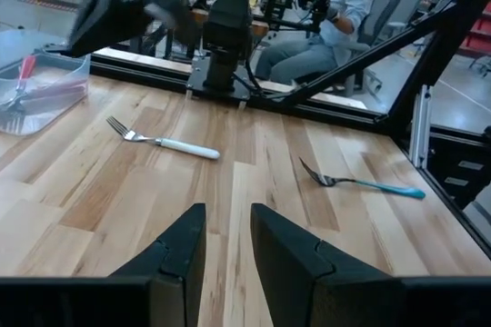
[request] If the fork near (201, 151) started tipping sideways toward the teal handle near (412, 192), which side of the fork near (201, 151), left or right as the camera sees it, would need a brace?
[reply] right
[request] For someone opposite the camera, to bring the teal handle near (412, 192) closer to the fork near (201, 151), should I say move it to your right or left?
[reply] right
